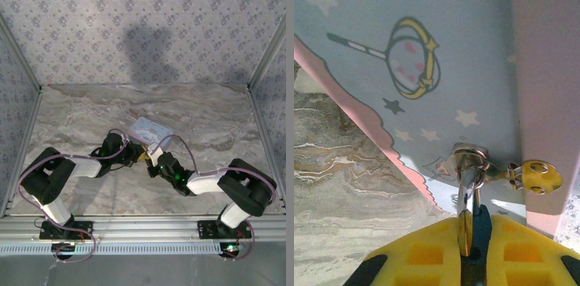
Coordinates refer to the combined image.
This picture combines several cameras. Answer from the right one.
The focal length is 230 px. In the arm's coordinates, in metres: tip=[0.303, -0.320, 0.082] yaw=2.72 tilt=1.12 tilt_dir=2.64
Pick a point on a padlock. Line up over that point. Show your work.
Padlock: at (482, 229)
Spot straight below the gripper: (358, 184)
Error right in the image ≈ -0.008 m (as if seen from straight overhead; perspective puts the point's pixel right of the landing spot)
Error up in the image ≈ 0.013 m (as if seen from straight overhead; perspective puts the point's pixel below the landing spot)
Image right, in the arm's axes = (cos(yaw), sin(yaw)) = (cos(2.72), sin(2.72)) = (-0.912, 0.409)
Image up, in the arm's axes = (-sin(yaw), cos(yaw)) = (-0.409, -0.912)
Move = error right × image right + error up × image up = -0.008 × (-0.912, 0.409) + 0.013 × (-0.409, -0.912) = (0.002, -0.015) m
Target = tip + move = (0.303, -0.320) + (0.002, -0.015) = (0.305, -0.335) m
Length of the move = √(0.002² + (-0.015)²) = 0.015 m
Lined up already (within 0.02 m)? 0.015 < 0.02, so yes
